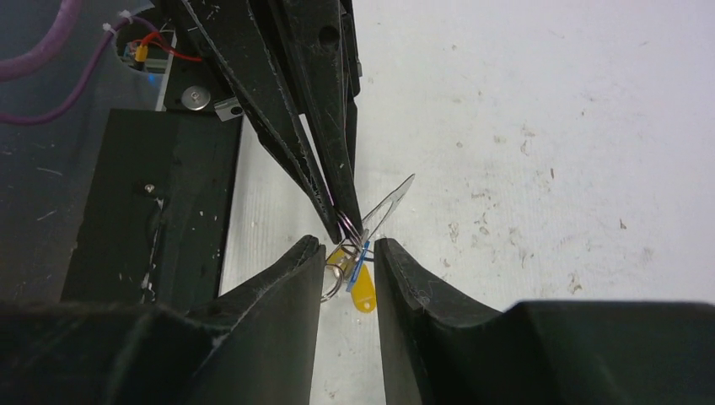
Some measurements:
Which is at less depth: pixel (571, 226) or pixel (104, 253)? pixel (104, 253)
Give me the depth of pixel (114, 186). Report lengths in meters. Roughly is fine. Number only. 0.36
Estimate the camera's range to pixel (162, 250). Report lengths in meters. Roughly is fine. Number only. 0.34
What's the camera's distance to pixel (567, 172) in meters? Roughly is fine. Number only. 0.41
